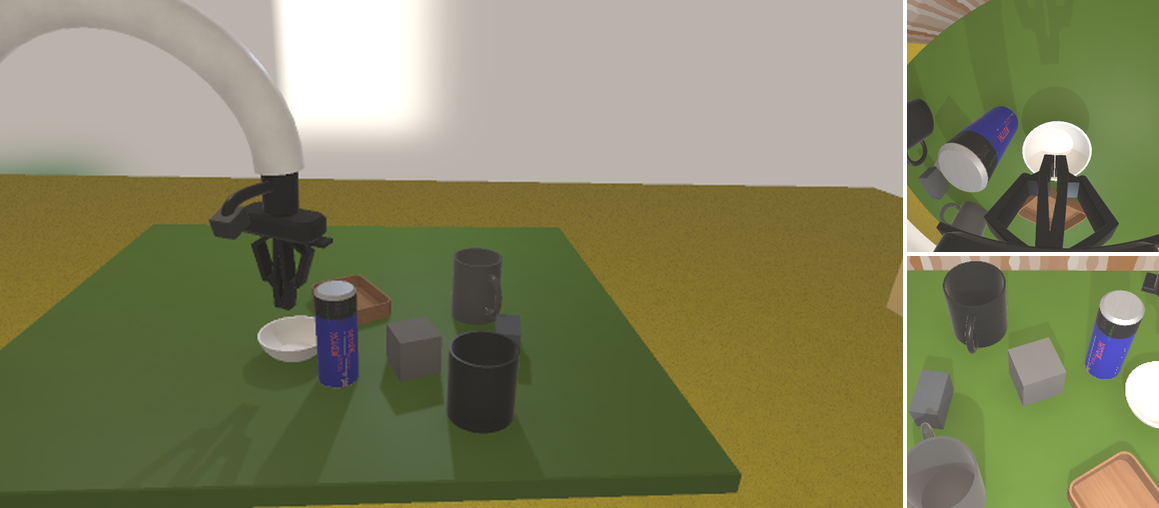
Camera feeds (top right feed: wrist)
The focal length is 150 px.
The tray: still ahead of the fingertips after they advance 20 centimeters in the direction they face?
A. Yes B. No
B
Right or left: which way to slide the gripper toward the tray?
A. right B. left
A
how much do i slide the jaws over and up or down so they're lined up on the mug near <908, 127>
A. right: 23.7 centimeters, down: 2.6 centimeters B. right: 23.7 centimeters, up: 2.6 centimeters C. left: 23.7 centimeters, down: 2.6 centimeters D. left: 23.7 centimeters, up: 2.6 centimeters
D
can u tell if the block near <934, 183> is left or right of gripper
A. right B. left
B
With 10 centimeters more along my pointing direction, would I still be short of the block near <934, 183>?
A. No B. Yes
A
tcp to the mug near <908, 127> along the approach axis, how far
1.1 centimeters
